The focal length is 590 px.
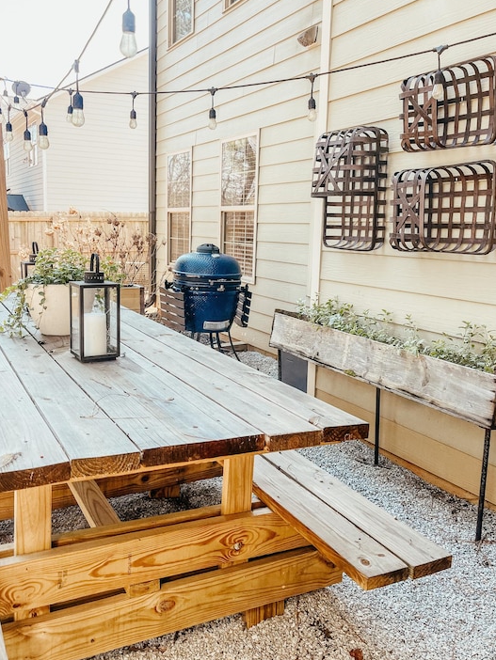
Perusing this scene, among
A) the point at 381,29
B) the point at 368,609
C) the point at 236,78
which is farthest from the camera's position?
the point at 236,78

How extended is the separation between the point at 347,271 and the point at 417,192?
87cm

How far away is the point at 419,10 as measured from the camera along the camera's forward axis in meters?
2.91

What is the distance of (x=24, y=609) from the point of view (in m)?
1.52

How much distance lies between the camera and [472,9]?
8.52ft

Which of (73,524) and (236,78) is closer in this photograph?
(73,524)

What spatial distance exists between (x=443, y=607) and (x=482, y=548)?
47 cm

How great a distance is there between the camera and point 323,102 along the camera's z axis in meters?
3.72

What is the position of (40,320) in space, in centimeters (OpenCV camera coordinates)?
(-90, -4, 254)

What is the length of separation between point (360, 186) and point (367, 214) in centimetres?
19

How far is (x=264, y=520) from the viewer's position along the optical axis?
1.84 meters

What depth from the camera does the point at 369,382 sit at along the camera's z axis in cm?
301

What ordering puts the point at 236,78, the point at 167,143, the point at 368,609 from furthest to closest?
the point at 167,143
the point at 236,78
the point at 368,609

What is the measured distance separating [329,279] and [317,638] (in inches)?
91.8

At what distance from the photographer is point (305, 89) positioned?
14.2 ft

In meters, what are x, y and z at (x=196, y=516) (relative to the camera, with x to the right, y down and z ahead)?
(-0.16, 0.57, 1.80)

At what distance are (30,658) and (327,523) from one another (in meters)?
0.87

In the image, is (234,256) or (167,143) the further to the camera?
(167,143)

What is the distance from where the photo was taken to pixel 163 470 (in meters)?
2.60

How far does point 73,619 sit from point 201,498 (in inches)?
48.3

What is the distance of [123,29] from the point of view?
105 inches

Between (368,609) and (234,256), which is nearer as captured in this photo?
(368,609)

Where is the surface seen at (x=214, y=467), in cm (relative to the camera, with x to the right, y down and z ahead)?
(-15, 62, 265)
